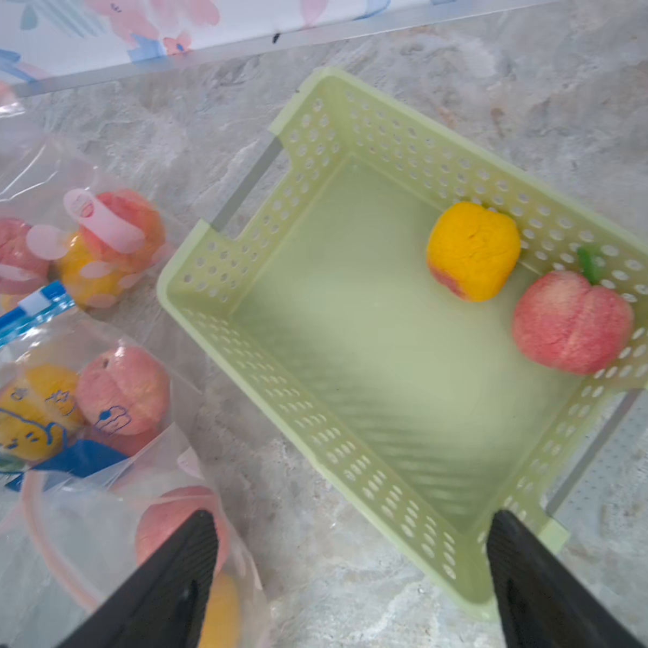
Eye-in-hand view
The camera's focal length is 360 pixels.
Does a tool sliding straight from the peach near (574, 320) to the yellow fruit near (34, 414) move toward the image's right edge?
no

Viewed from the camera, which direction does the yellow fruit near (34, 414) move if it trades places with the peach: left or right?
right

